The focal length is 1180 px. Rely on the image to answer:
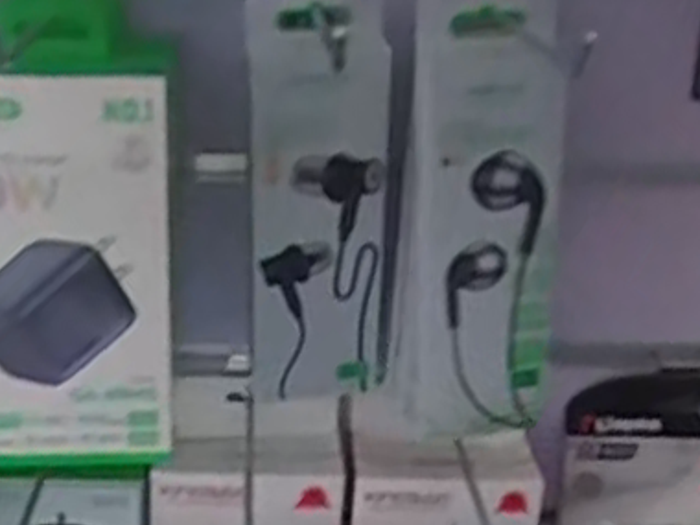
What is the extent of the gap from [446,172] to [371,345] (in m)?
0.12

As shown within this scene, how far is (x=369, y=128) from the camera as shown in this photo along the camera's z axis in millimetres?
496

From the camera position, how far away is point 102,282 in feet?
1.50

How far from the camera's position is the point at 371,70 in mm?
482

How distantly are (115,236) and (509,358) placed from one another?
0.18m

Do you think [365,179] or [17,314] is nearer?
[17,314]

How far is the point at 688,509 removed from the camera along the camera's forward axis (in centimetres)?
64.0

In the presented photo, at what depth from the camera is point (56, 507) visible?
1.853 feet

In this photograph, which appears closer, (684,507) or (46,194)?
(46,194)

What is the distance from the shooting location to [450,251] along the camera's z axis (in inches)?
19.46

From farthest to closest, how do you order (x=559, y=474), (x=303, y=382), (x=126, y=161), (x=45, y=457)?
(x=559, y=474)
(x=303, y=382)
(x=45, y=457)
(x=126, y=161)

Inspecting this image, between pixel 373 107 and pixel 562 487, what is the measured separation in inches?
10.08

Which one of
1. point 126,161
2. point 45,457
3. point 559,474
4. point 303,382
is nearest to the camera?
point 126,161

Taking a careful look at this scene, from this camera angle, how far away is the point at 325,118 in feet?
1.61

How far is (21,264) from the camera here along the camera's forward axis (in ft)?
1.48

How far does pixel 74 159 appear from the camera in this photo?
17.25 inches

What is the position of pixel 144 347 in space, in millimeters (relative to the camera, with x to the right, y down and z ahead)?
(-81, 34, 467)

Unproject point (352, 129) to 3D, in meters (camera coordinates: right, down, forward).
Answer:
(0.001, -0.056, 0.497)

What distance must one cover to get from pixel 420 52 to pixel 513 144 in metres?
0.05

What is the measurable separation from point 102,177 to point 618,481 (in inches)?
13.33

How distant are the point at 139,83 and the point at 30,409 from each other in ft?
0.47

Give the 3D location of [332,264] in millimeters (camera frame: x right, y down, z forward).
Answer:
(-8, 1, 528)

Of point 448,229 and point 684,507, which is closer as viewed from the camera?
point 448,229
